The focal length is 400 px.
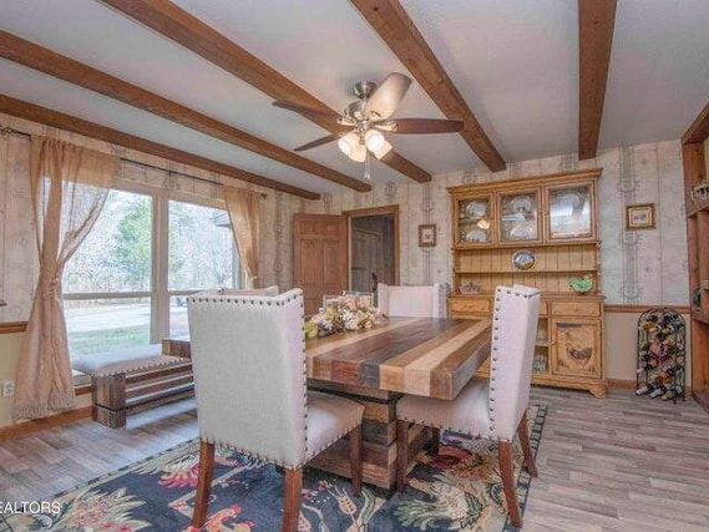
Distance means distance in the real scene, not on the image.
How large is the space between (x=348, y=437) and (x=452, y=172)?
3.40 metres

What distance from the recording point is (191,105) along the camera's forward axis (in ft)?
8.90

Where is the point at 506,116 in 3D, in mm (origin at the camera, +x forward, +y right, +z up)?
(3027, 1152, 1137)

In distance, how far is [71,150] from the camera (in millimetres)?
2948

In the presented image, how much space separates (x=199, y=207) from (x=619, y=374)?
4449mm

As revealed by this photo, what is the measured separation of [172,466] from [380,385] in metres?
1.50

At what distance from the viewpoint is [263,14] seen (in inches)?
71.5

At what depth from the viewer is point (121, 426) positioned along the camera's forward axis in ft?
9.17

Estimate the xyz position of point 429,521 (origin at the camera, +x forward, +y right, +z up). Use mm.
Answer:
(1682, 315, -1083)

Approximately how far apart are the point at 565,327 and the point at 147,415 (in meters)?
3.60

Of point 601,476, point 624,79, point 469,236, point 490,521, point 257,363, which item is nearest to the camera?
point 257,363

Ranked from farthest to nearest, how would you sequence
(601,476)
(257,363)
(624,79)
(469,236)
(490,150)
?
(469,236)
(490,150)
(624,79)
(601,476)
(257,363)

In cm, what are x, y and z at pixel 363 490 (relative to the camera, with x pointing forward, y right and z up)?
(191, 4, -108)

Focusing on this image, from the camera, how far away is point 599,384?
11.4ft

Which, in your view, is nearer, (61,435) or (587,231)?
(61,435)

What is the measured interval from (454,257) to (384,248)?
2937 millimetres

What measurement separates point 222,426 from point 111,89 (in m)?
2.06

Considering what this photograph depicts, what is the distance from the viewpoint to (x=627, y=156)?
376 centimetres

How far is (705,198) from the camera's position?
10.1 feet

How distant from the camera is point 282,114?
288 cm

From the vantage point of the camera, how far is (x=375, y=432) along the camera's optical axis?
1923mm

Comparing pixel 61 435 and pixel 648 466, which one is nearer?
pixel 648 466

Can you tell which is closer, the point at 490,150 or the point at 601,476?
the point at 601,476
